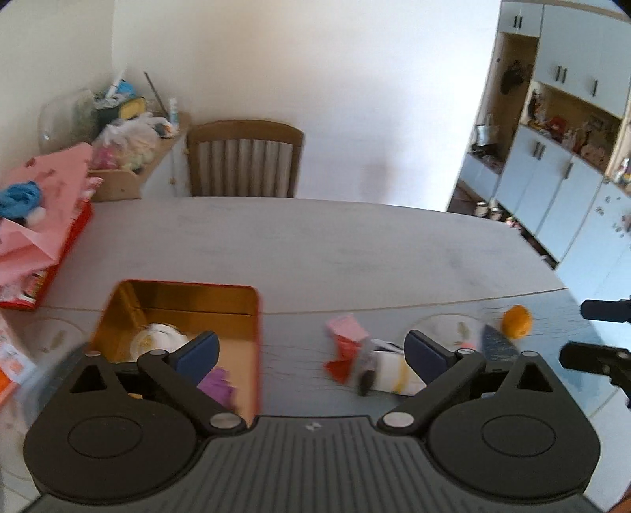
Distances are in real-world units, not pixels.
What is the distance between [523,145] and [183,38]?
2.578m

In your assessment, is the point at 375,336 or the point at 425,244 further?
the point at 425,244

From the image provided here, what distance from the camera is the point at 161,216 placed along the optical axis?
0.523 metres

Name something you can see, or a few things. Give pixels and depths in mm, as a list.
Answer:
- pink block (345, 328): 373 mm
- wooden chair (245, 158): 1106 mm
- cluttered shelf (130, 158): 583 mm
- round silver lid (158, 339): 290 mm
- purple toy (219, 385): 244 mm
- orange fruit (518, 322): 366 mm

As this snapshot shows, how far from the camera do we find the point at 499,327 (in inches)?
16.09

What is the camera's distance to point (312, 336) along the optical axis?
0.366m

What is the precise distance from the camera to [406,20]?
83.7cm

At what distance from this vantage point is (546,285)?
0.515 meters

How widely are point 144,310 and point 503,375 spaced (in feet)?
1.275

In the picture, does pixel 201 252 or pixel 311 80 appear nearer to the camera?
pixel 201 252

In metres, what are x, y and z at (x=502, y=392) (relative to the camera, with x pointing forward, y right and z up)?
(0.061, 0.051, -0.035)

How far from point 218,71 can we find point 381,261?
3.099 ft

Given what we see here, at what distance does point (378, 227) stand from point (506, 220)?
2408 millimetres

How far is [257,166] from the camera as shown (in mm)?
1129

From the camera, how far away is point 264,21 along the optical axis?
79.9 cm

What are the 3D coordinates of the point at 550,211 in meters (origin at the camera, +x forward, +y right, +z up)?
(1.743, 1.888, 0.411)

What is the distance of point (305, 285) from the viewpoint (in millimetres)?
433

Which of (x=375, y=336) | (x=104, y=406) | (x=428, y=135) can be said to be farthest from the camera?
(x=428, y=135)
